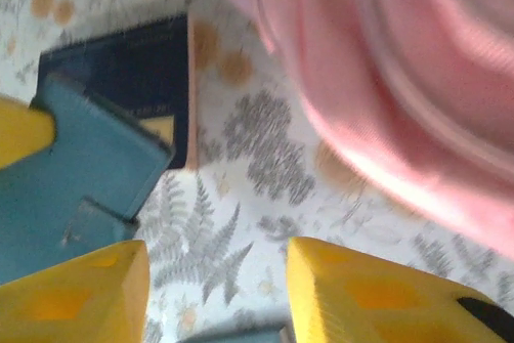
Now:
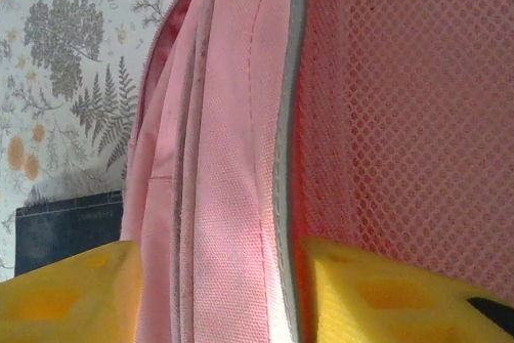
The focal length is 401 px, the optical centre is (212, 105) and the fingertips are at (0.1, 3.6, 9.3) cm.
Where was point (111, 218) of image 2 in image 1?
[170, 42]
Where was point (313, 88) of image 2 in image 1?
out of view
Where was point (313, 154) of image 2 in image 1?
out of view
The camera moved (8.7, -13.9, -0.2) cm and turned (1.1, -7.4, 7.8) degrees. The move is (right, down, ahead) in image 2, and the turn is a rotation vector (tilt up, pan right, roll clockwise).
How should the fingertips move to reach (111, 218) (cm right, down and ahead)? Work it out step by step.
In image 1: (170, 42)
Lens distortion: small
With the camera's turn undone = (170, 42) rotated by (-1.1, 7.4, -7.8) degrees = (214, 53)
Shift in y = 53 − 218 = -165 px
Pixels from centre = 53 − 105 = -52 px
Depth = (focal length × move down − pixels from centre × move ahead) / shift = (401 × (-13.9) − (-52) × (-0.2)) / (-165) = (-5573.9 − 10.4) / (-165) = -5584.3 / (-165) = 33.8 cm
Right of the camera = (x − centre x) × depth / focal length = (111 − 212) × 33.8 / 401 = -8.5 cm
Down from the camera = (y − centre y) × depth / focal length = (218 − 105) × 33.8 / 401 = 9.5 cm
From the fingertips = (right, down, depth) − fingertips = (-8.5, 9.5, 33.8) − (0.1, 3.6, 9.3) = (-8.6, 5.9, 24.5) cm
Would the fingertips close on that exact spot? no
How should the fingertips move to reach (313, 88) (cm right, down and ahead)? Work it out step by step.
In image 1: out of view, so can't triangulate
Depth ≈ 10.3 cm
Right of the camera = (x − centre x) × depth / focal length = (313 − 212) × 10.3 / 401 = 2.6 cm
Down from the camera = (y − centre y) × depth / focal length = (88 − 105) × 10.3 / 401 = -0.4 cm
From the fingertips = (right, down, depth) − fingertips = (2.6, -0.4, 10.3) − (0.1, 3.6, 9.3) = (2.5, -4.0, 1.0) cm
Would the fingertips close on that exact spot? no
